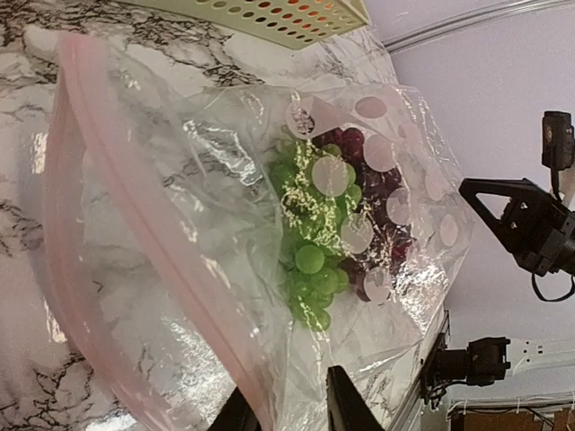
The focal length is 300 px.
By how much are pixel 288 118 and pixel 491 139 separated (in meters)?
0.64

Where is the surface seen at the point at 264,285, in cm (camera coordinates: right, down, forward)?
(-1.8, 4.0, 18.7)

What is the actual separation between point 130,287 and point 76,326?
0.103 ft

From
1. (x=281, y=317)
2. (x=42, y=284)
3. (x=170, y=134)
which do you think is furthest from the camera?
(x=281, y=317)

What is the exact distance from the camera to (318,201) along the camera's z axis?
0.643 feet

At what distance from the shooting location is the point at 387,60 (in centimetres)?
66.4

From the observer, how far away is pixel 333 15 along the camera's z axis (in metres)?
0.21

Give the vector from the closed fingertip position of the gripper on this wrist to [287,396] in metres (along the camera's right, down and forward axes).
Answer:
(-0.005, 0.067, 0.092)

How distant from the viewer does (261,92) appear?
0.680 ft

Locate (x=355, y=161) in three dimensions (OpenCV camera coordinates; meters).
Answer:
(0.043, -0.042, 0.204)

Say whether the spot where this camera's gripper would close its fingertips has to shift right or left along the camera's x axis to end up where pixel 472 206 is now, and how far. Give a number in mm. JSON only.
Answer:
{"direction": "right", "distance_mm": 169}

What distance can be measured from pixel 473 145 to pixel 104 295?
77.2 centimetres

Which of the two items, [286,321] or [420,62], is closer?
[286,321]

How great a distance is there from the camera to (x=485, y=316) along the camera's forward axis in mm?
636

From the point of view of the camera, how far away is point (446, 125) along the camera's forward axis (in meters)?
0.67

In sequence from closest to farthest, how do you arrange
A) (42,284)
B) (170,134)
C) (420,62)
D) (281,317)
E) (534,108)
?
(42,284)
(170,134)
(281,317)
(534,108)
(420,62)

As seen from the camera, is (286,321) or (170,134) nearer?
(170,134)

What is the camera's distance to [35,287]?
0.284 feet

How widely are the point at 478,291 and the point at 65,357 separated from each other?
2.614ft

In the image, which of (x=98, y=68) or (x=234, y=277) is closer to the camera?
(x=98, y=68)

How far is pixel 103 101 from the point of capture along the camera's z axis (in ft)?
0.40

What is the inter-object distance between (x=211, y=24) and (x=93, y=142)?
136mm

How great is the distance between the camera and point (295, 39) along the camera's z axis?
0.25 meters

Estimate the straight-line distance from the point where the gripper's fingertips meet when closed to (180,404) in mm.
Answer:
76

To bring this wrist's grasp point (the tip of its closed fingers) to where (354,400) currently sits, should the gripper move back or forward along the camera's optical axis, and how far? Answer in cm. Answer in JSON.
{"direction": "back", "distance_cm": 2.4}

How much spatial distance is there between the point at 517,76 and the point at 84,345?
0.88 m

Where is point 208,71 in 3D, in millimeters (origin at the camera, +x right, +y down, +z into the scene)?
(-56, -101, 181)
